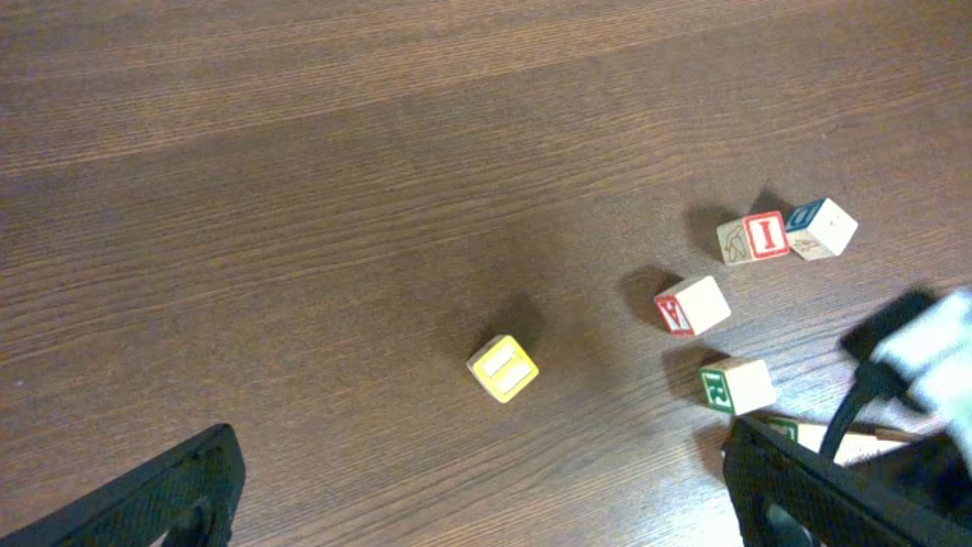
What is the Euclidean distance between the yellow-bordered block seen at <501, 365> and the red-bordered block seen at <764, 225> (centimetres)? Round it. Around 20 cm
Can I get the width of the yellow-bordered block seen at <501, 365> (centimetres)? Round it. Around 3 cm
